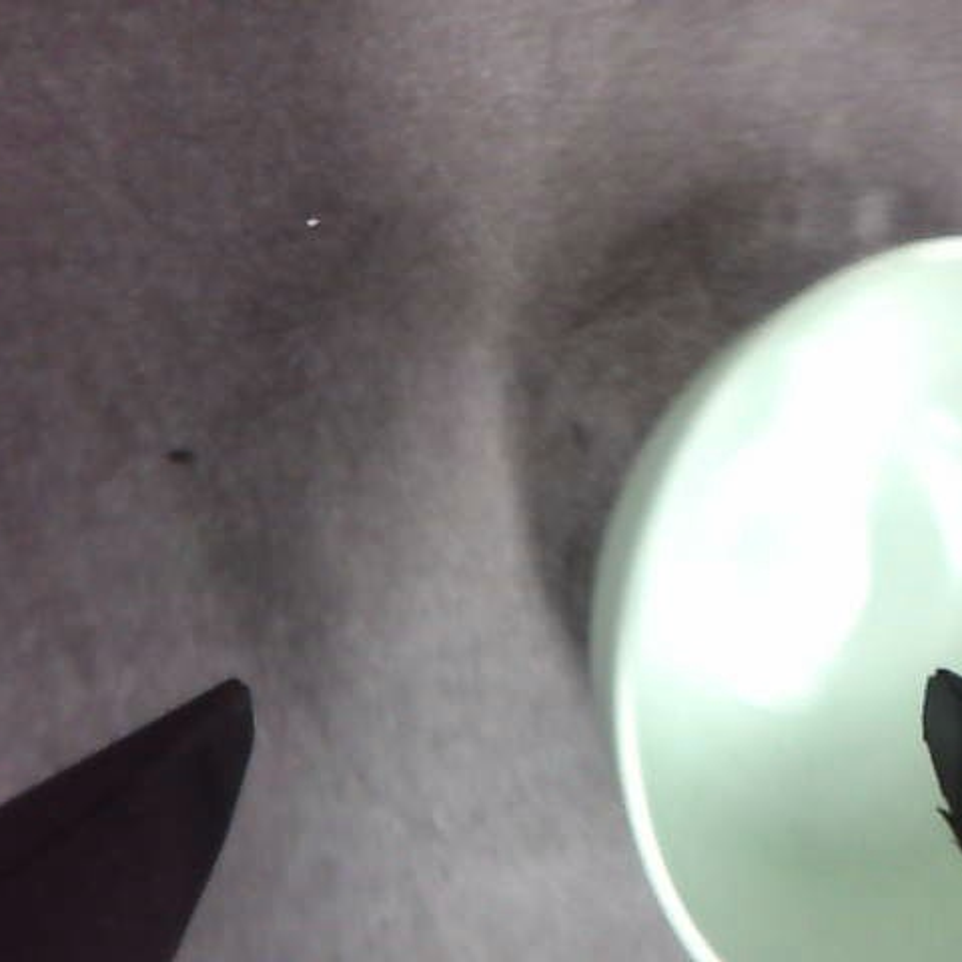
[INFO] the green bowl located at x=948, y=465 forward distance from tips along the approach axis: 94 mm
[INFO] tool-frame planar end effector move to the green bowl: right by 82 mm, up by 0 mm
